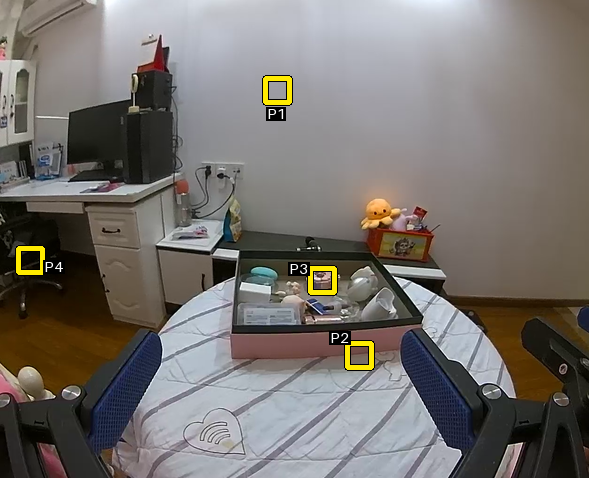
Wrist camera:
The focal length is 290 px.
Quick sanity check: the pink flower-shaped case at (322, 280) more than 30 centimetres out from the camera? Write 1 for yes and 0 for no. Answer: 1
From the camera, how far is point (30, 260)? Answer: ~118.4 centimetres
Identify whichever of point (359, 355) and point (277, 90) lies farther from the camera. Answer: point (277, 90)
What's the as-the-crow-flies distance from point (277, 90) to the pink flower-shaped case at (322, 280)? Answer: ~121.9 centimetres
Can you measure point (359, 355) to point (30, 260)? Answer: ~185.3 centimetres
